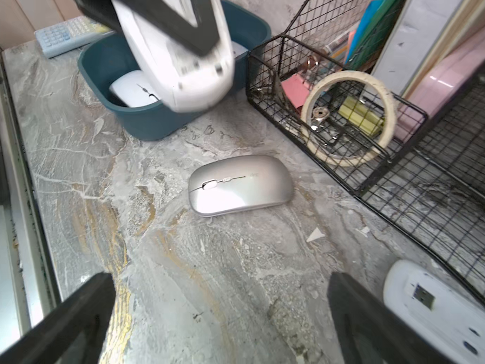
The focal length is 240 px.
Tell me the move, in the camera's own directions (left/right, up/down, forward/back), that brings the pale calculator at <64, 33> to where the upturned white mouse at <447, 312> is. Give it in cm. Count right and up and forward as positive. Return JSON. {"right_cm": 46.4, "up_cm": -31.6, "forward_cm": -26.2}
Seen in the photo, is the pale calculator positioned left or right of the cream tape roll? Return JSON. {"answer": "left"}
Compared to the silver mouse at <241, 184>, is the upturned white mouse at <447, 312> more to the left or to the right in this photo? Return JSON. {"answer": "right"}
In the picture, would the silver mouse at <241, 184> be moved right or left to get to the storage box at <154, 125>? Return JSON. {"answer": "left"}
Looking at the picture, is the storage box at <154, 125> down or up from the silver mouse at <241, 184>? Just say which. Return JSON. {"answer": "up"}
